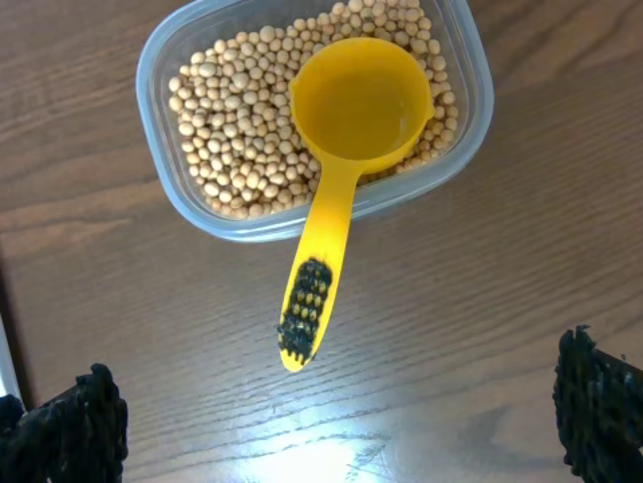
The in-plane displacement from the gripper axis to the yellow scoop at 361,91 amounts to 1.8 cm right and 4.8 cm up.
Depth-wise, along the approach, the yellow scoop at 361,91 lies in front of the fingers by 15.5 cm.
